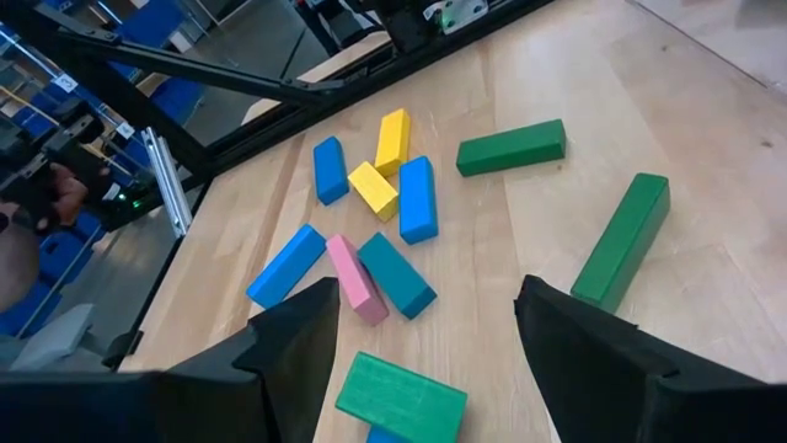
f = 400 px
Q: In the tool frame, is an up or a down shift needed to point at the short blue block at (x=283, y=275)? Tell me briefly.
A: Move down.
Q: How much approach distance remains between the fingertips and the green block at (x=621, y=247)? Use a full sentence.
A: Looking down the gripper's axis, the fingertips are behind the green block at (x=621, y=247) by 7.3 cm.
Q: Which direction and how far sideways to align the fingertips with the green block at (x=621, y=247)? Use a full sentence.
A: The sideways correction needed to align the end effector with the green block at (x=621, y=247) is 9.5 cm to the right.
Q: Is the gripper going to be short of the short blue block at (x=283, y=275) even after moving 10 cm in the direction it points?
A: yep
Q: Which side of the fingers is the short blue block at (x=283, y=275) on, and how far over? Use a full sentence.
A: The lateral offset of the short blue block at (x=283, y=275) from the gripper fingertips is 10.2 cm to the left.
